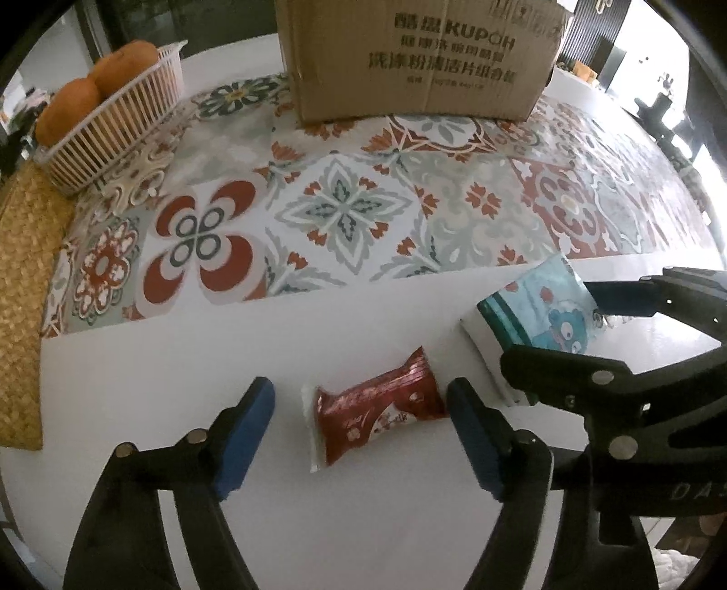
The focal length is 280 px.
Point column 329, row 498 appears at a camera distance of 10.4 cm.
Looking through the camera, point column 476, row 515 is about 10.0 cm away.
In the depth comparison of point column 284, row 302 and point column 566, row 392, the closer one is point column 566, row 392.
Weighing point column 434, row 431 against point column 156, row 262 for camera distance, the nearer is point column 434, row 431.
